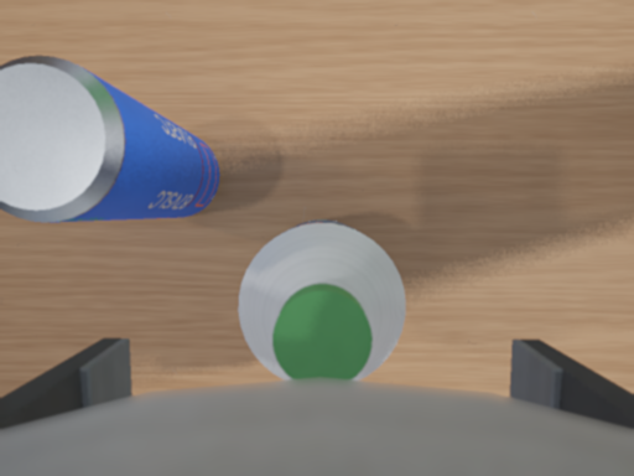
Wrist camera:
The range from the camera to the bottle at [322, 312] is 0.123 metres.
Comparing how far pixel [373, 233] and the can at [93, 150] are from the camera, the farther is pixel [373, 233].
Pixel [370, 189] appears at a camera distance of 0.262 metres.
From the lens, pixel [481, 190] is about 0.262 metres away.
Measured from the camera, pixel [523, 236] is 0.263 metres away.
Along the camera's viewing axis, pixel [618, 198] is 0.261 metres out.
